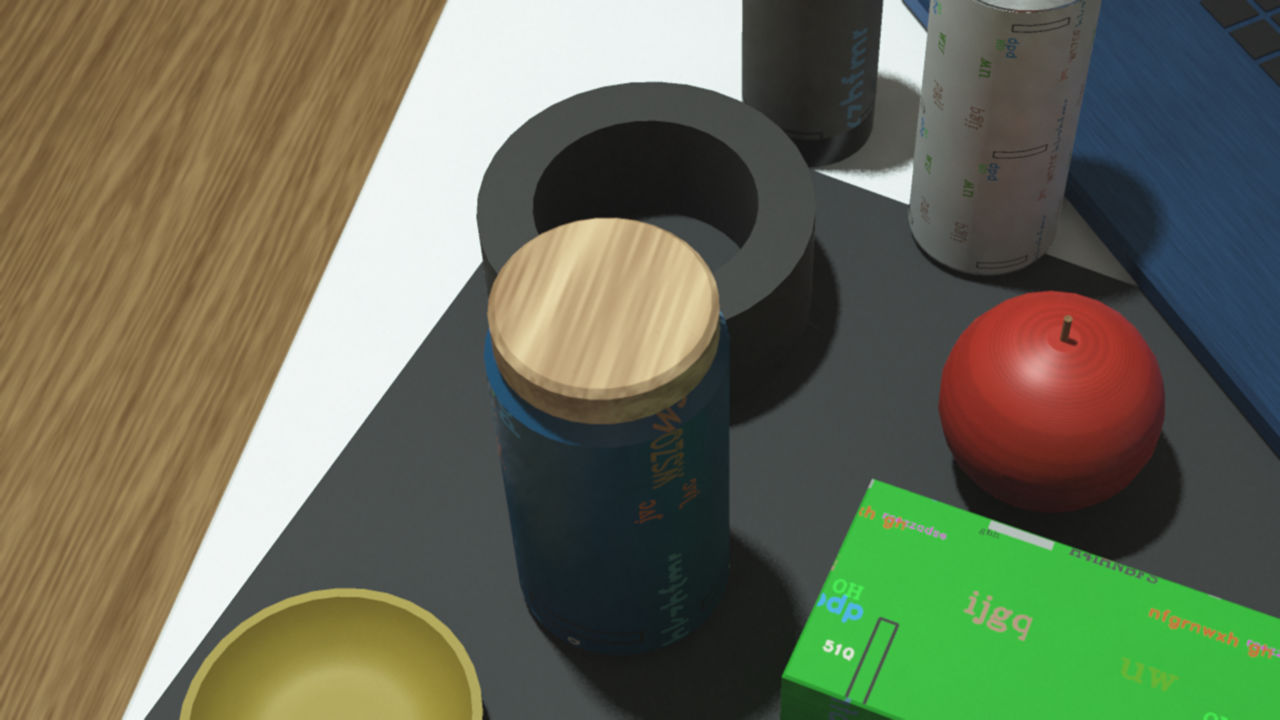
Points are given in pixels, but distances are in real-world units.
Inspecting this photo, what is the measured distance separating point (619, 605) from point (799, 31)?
0.717 feet

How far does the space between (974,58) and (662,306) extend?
0.160 metres

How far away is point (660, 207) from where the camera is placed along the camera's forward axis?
745mm

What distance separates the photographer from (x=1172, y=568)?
0.649m

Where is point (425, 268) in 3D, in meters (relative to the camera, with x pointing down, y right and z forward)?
(-0.033, -0.077, 0.736)

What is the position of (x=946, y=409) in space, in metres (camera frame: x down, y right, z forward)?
(0.016, 0.096, 0.642)

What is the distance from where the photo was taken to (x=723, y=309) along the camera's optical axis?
0.657 m

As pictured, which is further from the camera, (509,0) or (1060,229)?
(509,0)

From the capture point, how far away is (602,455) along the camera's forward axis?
0.544 metres

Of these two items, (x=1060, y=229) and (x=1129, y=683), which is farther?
(x=1060, y=229)

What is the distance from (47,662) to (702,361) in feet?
3.453

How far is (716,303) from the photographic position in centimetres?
54.5

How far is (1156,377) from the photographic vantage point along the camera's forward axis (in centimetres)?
63.2

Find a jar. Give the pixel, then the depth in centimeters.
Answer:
[613,432], 54.0 centimeters

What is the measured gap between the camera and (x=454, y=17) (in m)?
0.815

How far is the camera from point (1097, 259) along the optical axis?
28.65 inches

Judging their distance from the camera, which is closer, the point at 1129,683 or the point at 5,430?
the point at 1129,683

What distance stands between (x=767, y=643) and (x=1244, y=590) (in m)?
0.151
